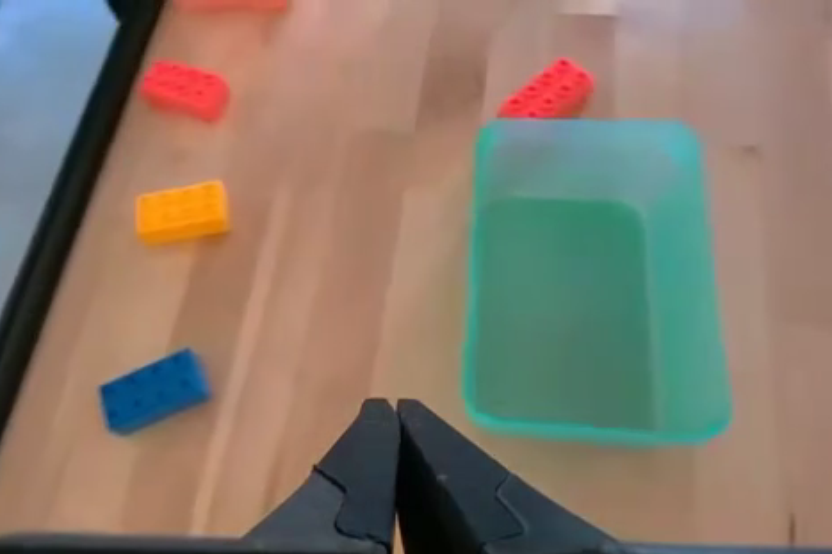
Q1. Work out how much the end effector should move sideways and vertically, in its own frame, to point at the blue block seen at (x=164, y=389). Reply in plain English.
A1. Aligning the claw with the blue block seen at (x=164, y=389) in the gripper frame takes 12.2 cm to the left and 10.5 cm down.

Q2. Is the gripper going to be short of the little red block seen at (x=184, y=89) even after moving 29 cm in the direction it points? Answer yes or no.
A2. Yes

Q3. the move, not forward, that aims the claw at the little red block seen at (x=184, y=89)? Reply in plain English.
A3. Go 13.7 cm to the left and 7.7 cm up.

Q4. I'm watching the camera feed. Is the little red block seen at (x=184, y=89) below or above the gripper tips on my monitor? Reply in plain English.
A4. The little red block seen at (x=184, y=89) appears above the gripper tips in the image.

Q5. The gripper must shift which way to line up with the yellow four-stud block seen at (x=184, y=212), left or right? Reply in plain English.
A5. My answer: left.

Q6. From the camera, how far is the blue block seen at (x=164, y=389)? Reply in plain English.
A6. Roughly 36.3 cm from the viewpoint.

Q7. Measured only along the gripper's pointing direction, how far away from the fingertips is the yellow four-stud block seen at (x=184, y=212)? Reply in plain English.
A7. Estimated 31.8 cm.

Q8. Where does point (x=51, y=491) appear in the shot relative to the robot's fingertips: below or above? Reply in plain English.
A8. Point (x=51, y=491) appears below the robot's fingertips in the shot.

